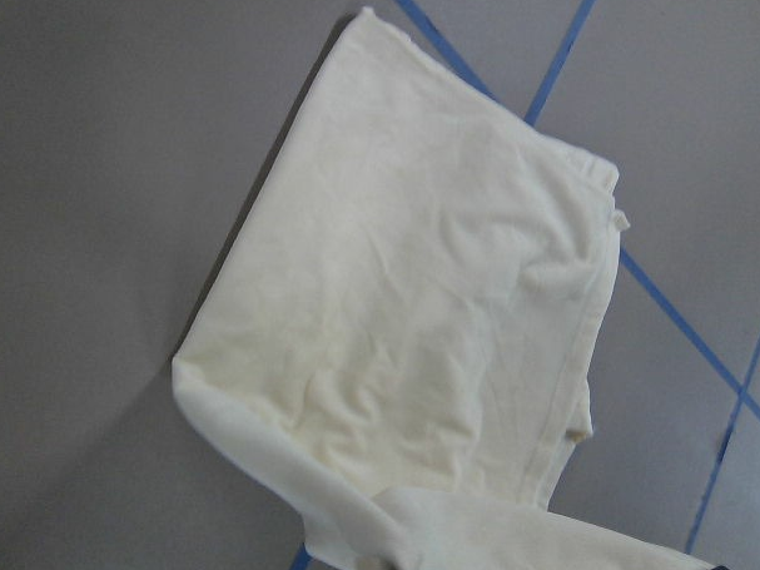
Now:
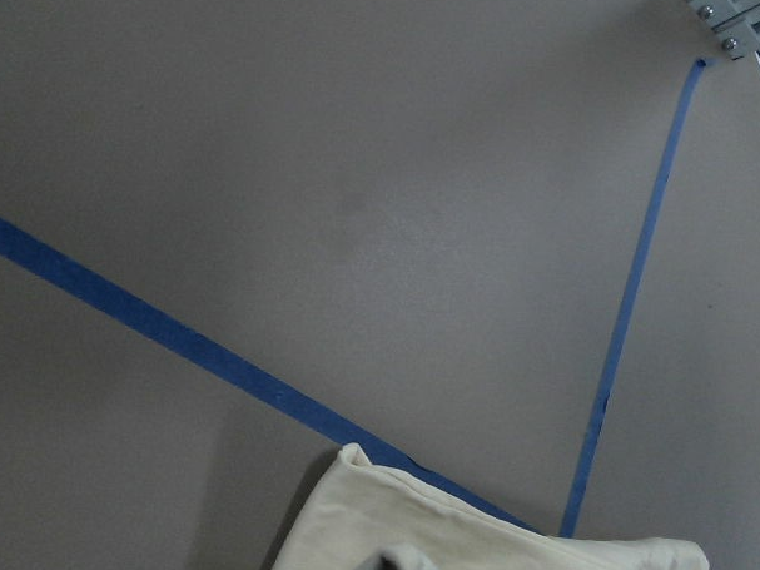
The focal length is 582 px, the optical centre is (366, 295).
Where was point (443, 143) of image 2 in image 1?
out of view
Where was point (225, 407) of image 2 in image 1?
out of view
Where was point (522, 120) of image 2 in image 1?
out of view
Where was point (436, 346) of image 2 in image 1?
out of view
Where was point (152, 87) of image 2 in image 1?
out of view
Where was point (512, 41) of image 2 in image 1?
out of view
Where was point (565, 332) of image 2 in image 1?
out of view
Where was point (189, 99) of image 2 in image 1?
out of view
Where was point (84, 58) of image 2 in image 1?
out of view
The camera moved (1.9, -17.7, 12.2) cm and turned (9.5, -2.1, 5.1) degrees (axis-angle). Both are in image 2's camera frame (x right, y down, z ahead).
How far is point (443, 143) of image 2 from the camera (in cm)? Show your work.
Same point in image 1: out of view, so can't triangulate
Estimated depth ≈ 28.4 cm
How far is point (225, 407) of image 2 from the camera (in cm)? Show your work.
Same point in image 1: out of view, so can't triangulate
Estimated depth ≈ 21.4 cm
